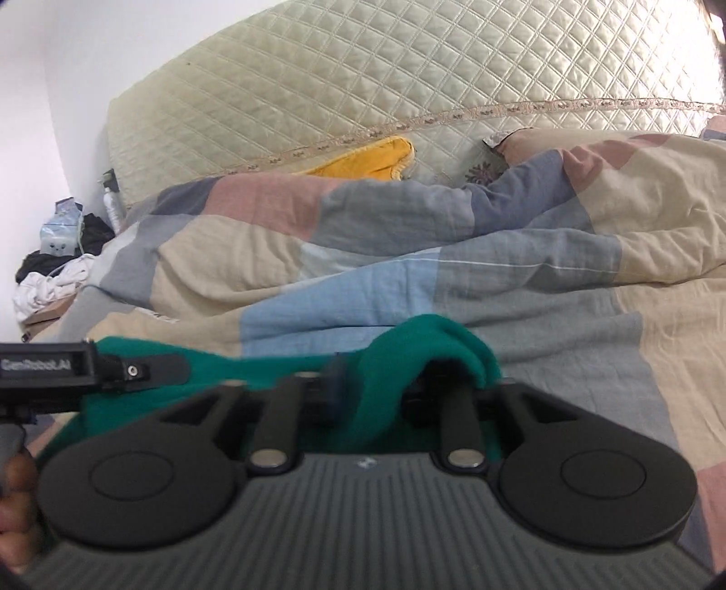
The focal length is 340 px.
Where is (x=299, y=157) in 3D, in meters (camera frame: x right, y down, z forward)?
(-0.158, -0.282, 0.706)

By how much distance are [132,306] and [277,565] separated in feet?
1.631

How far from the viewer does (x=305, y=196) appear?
0.425 metres

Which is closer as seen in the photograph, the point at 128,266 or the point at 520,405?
the point at 520,405

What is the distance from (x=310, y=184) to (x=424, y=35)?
0.440 metres

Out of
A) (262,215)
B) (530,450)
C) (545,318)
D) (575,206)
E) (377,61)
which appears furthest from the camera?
(377,61)

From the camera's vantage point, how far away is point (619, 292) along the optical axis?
22.6cm

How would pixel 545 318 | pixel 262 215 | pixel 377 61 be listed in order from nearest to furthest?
pixel 545 318 → pixel 262 215 → pixel 377 61

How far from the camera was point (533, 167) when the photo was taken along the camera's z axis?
0.338 meters

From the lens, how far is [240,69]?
62.0 centimetres

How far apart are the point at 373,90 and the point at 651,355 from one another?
66.9 centimetres

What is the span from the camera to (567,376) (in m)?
0.189

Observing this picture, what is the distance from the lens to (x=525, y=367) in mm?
211

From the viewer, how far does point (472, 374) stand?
0.304ft

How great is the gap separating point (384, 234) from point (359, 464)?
11.83 inches

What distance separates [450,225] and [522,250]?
0.248 feet

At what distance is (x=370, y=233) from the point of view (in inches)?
13.74

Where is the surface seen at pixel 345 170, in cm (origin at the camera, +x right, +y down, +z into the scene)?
(-4.5, -20.9, 60.1)

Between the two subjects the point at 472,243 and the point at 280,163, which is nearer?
the point at 472,243

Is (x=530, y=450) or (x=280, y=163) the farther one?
(x=280, y=163)

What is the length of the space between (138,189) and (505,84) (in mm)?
1028

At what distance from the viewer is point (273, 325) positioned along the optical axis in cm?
31.5

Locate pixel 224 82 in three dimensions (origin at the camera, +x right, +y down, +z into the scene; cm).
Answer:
(-34.1, -47.3, 63.9)
